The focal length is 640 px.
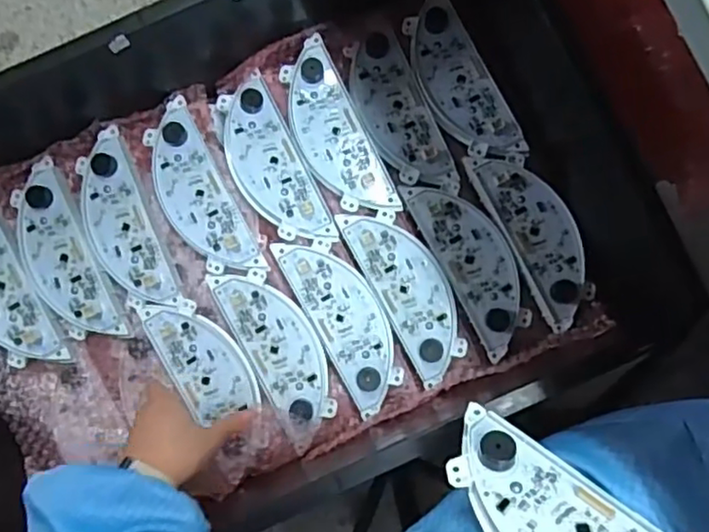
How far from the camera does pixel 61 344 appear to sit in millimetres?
602

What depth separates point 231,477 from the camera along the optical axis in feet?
1.91

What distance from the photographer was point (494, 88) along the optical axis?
61.2 centimetres

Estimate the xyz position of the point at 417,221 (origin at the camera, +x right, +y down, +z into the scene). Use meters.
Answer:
(0.059, -0.042, 0.605)

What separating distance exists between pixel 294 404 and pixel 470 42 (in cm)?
38.1

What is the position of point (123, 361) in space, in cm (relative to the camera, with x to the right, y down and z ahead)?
(-22.3, 9.1, 61.5)

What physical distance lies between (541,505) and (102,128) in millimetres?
504

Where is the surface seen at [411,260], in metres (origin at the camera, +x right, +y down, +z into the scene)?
(0.053, -0.005, 0.600)

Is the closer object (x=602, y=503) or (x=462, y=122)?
(x=602, y=503)

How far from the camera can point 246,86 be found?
2.027 ft

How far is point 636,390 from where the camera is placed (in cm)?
48.4

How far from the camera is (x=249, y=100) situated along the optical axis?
617 mm

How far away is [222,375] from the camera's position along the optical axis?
592 mm

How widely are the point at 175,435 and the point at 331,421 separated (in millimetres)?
161

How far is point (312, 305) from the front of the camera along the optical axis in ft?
1.95

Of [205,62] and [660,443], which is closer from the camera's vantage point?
[660,443]

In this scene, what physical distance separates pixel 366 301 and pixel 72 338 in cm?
28.1

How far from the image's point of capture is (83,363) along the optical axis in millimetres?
619

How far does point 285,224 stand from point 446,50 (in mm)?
230

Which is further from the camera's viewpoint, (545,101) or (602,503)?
(545,101)

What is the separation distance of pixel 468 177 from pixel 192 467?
35.3 cm
